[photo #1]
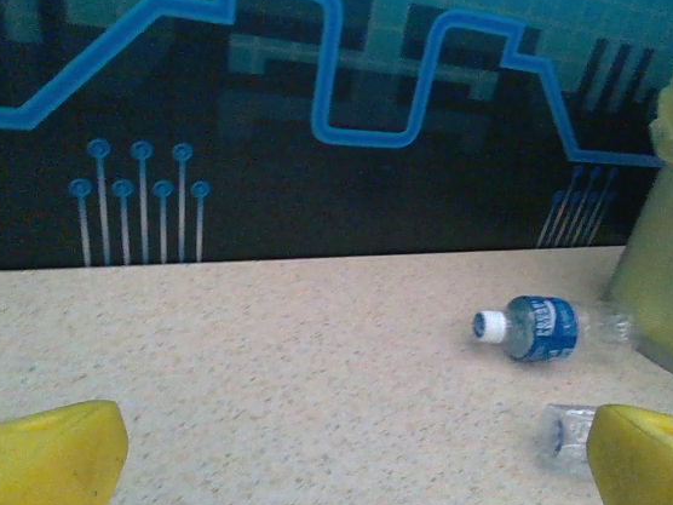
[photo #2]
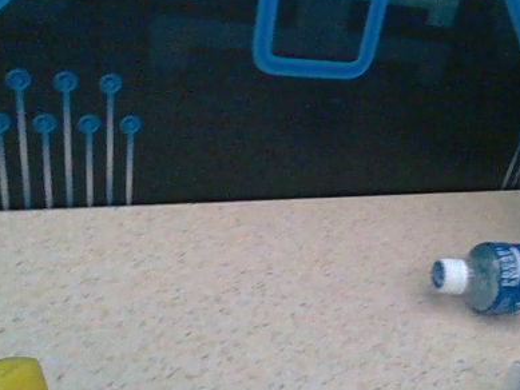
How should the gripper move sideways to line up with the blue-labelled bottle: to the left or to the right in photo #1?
Right.
